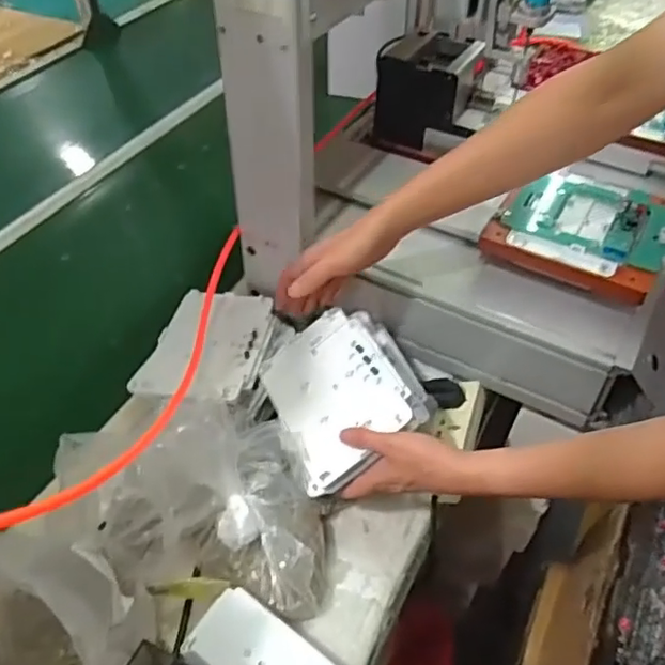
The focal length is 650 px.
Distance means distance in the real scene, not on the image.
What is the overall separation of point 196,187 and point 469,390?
25.86 inches

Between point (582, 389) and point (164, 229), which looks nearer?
point (582, 389)

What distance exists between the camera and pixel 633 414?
804 mm

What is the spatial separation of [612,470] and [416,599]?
550 millimetres

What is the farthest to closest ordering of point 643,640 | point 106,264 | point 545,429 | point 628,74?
point 106,264 → point 545,429 → point 643,640 → point 628,74

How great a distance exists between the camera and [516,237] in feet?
2.55

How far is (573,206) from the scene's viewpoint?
81.8cm

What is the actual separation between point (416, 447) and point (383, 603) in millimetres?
186

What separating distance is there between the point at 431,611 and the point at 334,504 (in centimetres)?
35.5

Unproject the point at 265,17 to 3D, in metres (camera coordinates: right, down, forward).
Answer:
(-0.066, -0.309, 0.638)

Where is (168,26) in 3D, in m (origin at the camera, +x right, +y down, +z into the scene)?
(-0.416, -0.776, 1.644)

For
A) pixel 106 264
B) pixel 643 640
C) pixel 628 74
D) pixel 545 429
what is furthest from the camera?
pixel 106 264

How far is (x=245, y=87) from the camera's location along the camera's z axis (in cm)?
70.4

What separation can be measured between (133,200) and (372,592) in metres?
0.81

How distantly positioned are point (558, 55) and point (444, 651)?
1.03 metres

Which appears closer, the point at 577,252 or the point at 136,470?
the point at 136,470

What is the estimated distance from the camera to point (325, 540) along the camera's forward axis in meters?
0.74

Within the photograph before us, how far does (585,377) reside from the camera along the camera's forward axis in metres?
0.78

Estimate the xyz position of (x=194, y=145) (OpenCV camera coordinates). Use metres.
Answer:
(-0.277, -0.373, 1.296)

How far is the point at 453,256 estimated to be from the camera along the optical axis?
2.776 feet

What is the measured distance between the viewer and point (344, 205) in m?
0.91

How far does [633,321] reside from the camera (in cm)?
76.4

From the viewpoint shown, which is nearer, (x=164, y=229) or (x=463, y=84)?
(x=463, y=84)
